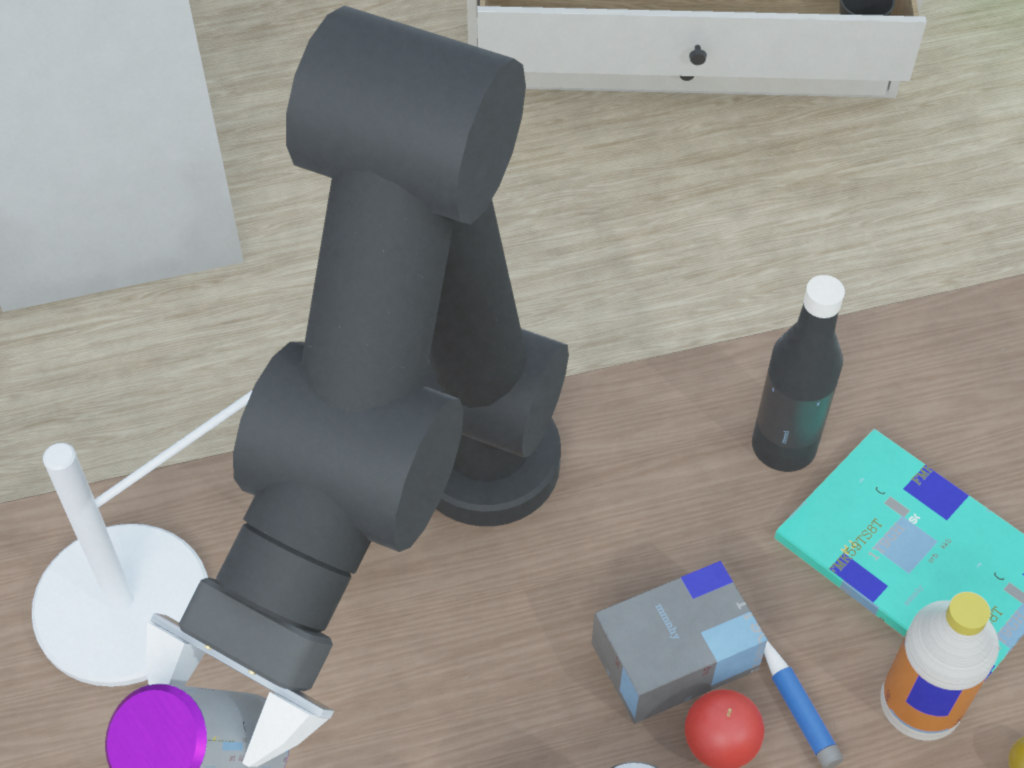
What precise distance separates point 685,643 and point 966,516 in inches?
11.85

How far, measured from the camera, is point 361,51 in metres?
0.928

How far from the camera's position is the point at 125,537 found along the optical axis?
142.1cm

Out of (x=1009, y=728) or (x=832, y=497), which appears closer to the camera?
(x=1009, y=728)

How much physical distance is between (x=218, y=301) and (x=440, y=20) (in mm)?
702

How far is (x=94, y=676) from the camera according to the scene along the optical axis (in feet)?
4.421

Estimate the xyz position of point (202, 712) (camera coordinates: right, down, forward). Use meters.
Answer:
(-0.179, 0.190, 0.946)

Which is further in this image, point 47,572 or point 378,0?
point 378,0

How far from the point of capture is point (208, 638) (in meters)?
0.992

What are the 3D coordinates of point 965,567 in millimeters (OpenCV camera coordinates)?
(391, 158, 1408)

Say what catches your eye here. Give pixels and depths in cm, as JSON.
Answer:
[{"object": "box", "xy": [677, 641], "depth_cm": 131.8}]

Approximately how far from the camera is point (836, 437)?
4.917 feet

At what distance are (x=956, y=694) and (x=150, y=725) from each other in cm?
63.5

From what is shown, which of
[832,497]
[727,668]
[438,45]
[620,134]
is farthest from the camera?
[620,134]

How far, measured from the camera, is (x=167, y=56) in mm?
2179

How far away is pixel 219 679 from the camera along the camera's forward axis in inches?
53.60

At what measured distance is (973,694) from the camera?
1.273 m

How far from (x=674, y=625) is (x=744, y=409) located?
0.885 ft
